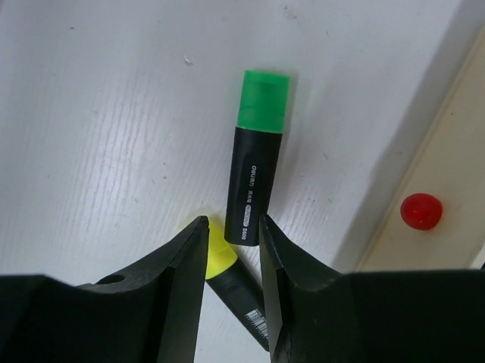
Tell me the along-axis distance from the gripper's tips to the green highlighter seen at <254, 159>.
0.041m

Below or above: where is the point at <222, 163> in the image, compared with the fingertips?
Above

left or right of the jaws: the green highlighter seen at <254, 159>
Right

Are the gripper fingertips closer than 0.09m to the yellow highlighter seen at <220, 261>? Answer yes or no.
Yes

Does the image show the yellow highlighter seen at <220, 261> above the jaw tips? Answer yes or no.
No

